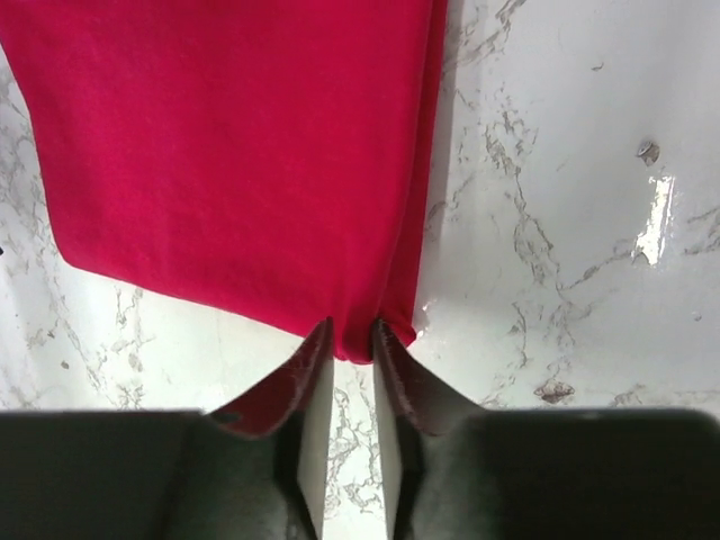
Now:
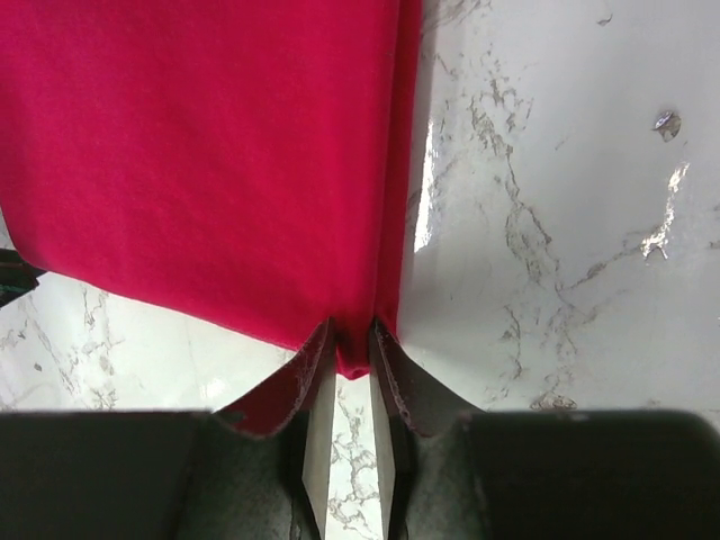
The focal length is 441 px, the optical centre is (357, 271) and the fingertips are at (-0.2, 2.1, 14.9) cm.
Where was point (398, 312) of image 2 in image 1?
[415, 309]
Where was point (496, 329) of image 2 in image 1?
[505, 323]
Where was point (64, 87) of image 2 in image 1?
[117, 104]
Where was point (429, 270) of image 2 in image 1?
[446, 272]
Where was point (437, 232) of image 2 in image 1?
[454, 239]
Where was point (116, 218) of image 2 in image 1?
[160, 221]
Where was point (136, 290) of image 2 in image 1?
[175, 287]
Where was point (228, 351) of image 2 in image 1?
[257, 346]
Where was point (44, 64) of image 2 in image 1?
[98, 84]
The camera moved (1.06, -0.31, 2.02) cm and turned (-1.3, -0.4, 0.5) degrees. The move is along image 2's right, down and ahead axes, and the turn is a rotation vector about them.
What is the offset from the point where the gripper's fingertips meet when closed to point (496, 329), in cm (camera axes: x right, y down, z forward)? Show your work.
In image 1: (505, 323)
Lens distortion: small
With the camera's turn undone = (505, 323) rotated by (1.3, 0.4, -0.5) degrees = (508, 312)
Disparity in y = 312 − 329 = -17 px
Pixels from centre = 312 − 271 = 41 px
Depth = (focal length × move down − pixels from centre × move ahead) ÷ disparity = (441 × (-0.31) − 41 × 2.02) ÷ (-17) = (-136.71 − 82.82) ÷ (-17) = -219.53 ÷ (-17) = 12.9 cm
Right of the camera = (x − centre x) × depth ÷ focal length = (496 − 357) × 12.9 ÷ 441 = 4.1 cm
Down from the camera = (y − centre y) × depth ÷ focal length = (329 − 271) × 12.9 ÷ 441 = 1.7 cm
From the fingertips = (right, down, depth) − fingertips = (4.1, 1.7, 12.9) − (-0.2, 2.1, 14.9) = (4.3, -0.4, -2.0) cm
Between the fingers? maybe
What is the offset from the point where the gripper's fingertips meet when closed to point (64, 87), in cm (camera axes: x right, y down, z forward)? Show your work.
In image 1: (117, 104)
Lens distortion: small
With the camera's turn undone = (117, 104) rotated by (1.3, 0.4, -0.5) degrees = (117, 95)
Disparity in x = 117 − 64 = 53 px
Pixels from centre = 117 − 357 = -240 px
Depth = (focal length × move right − pixels from centre × move ahead) ÷ disparity = (441 × 1.06 − (-240) × 2.02) ÷ 53 = (467.46 − (-484.8)) ÷ 53 = 952.26 ÷ 53 = 18.0 cm
Right of the camera ≈ -12.1 cm
Down from the camera ≈ -7.6 cm
From the fingertips = (right, down, depth) − fingertips = (-12.1, -7.6, 18.0) − (-0.2, 2.1, 14.9) = (-11.9, -9.7, 3.1) cm
Between the fingers? no
